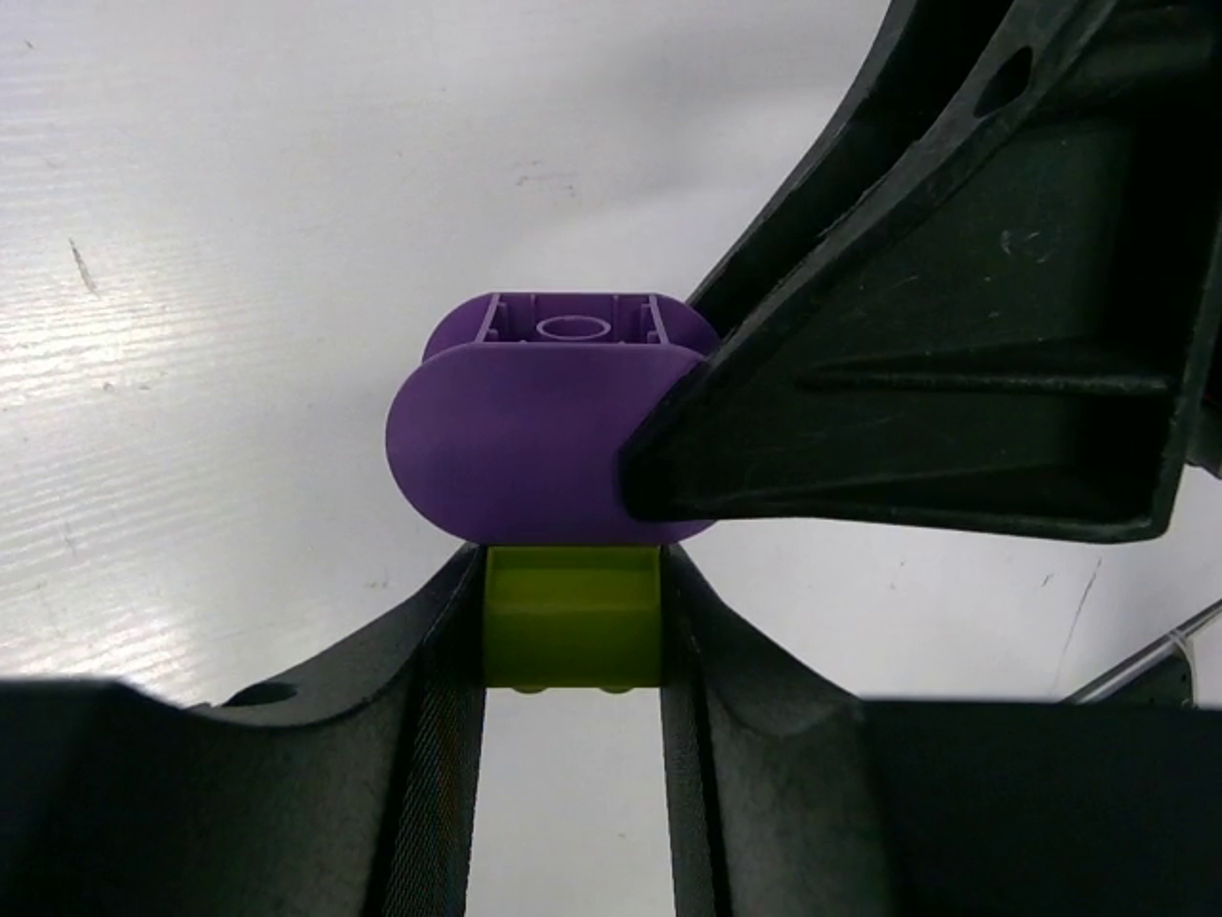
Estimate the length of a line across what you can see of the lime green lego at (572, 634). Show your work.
Physical span ≈ 2.5 cm
Edges: (572, 547), (572, 686)
Span in pixels = 686 − 547 = 139 px
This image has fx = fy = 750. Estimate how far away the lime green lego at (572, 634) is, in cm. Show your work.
Distance from the camera = focal length × physical span / span in pixels = 750 × 2.5 / 139 = 13.5 cm
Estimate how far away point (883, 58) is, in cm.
13.0
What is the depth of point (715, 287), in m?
0.151
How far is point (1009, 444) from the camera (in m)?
0.113
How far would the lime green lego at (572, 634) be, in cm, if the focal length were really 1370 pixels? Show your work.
Distance from the camera = focal length × physical span / span in pixels = 1370 × 2.5 / 139 = 24.6 cm
